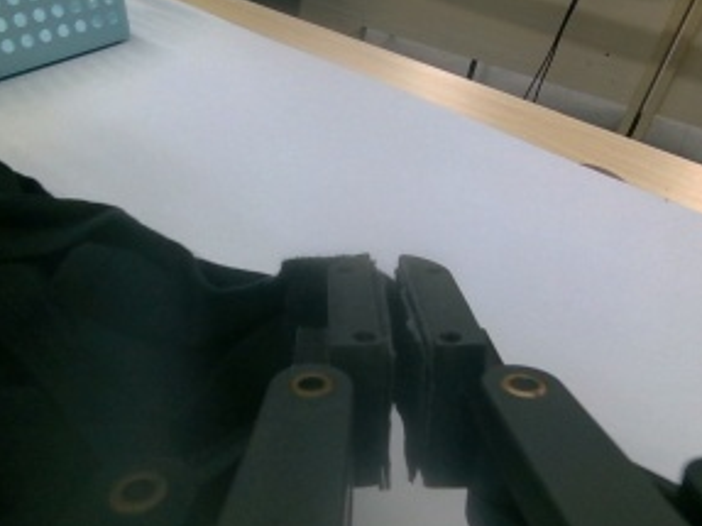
* **camera-to-spot at pixel (221, 101) distance (millimetres):** 394
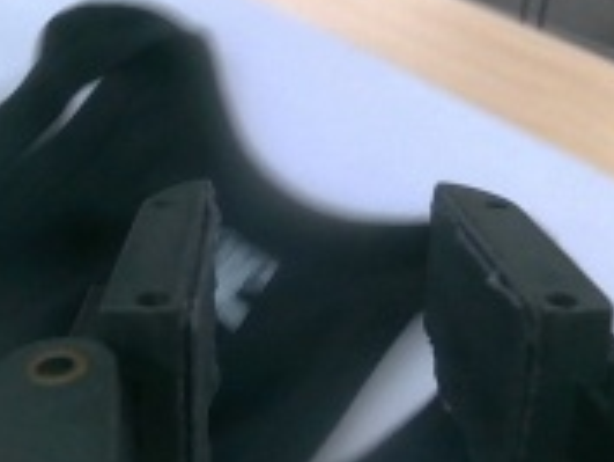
* **camera-to-spot at pixel (143, 105) distance (millimetres):** 270
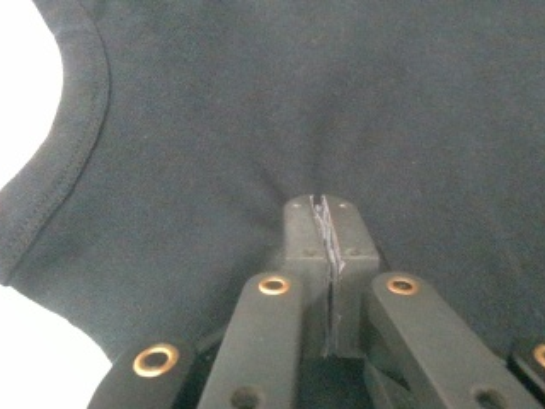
* **camera-to-spot at pixel (118, 147) distance (millimetres):** 138
